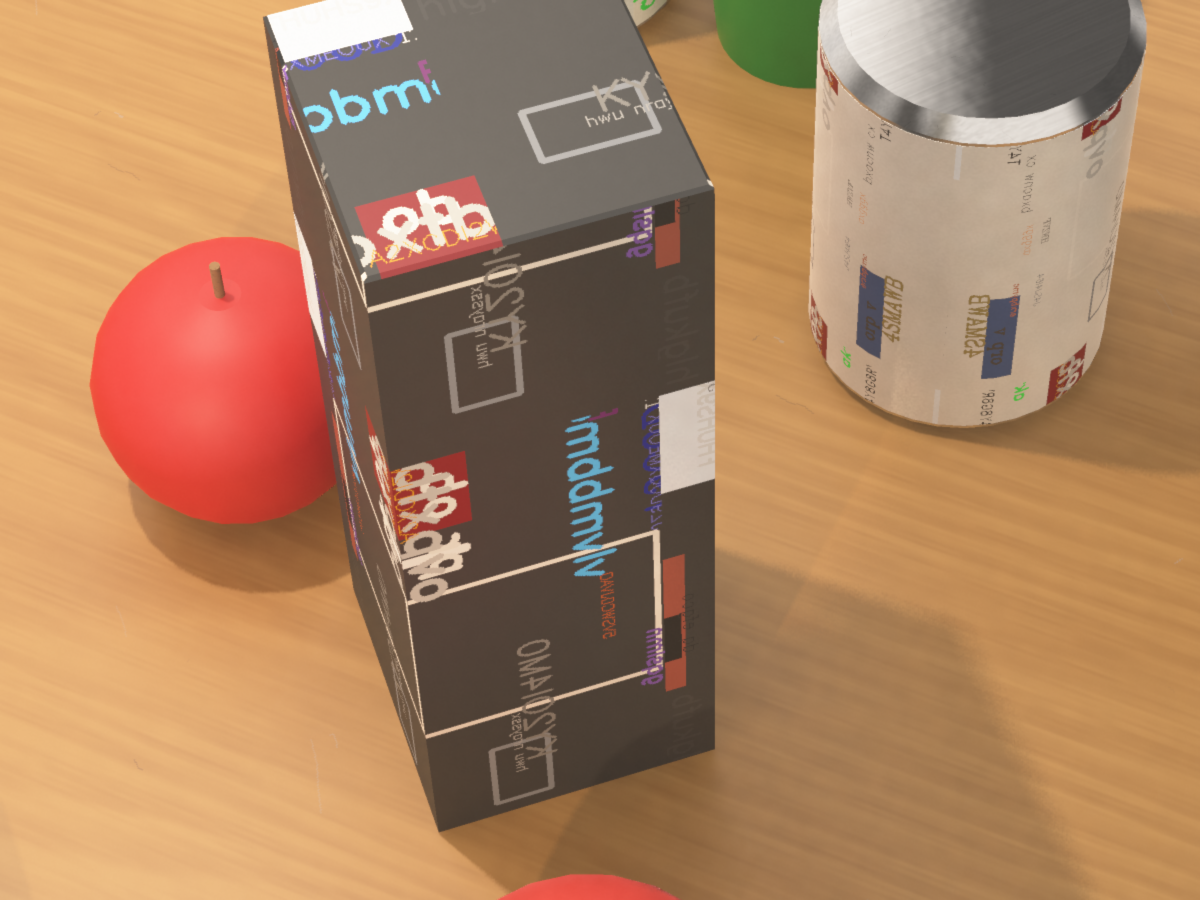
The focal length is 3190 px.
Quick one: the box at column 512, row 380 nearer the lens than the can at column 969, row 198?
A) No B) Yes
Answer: B
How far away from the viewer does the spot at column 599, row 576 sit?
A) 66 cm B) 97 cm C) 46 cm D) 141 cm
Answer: A
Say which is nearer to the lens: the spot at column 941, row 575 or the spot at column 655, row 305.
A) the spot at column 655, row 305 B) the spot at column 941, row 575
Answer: A
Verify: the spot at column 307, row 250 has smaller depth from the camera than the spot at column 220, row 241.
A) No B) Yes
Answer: B
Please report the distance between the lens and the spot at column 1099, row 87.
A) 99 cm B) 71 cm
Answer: B
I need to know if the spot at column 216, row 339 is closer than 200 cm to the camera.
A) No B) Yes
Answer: B
